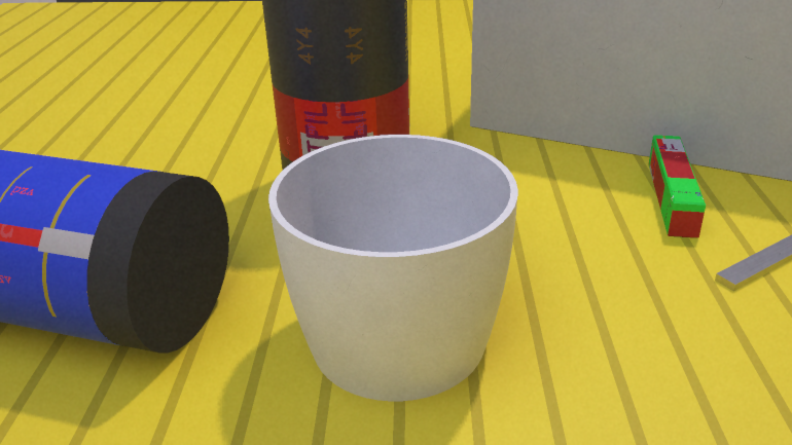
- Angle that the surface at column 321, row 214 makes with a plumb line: 5°
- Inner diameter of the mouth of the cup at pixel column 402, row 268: 7.8 centimeters
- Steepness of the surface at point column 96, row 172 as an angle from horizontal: 7°
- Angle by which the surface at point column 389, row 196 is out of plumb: 5°
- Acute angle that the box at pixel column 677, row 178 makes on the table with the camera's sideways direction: 80°
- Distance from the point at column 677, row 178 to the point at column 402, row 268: 18.8 centimeters
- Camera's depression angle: 32°
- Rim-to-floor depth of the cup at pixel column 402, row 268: 6.4 centimeters
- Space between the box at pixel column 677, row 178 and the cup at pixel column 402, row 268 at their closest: 10.2 centimeters
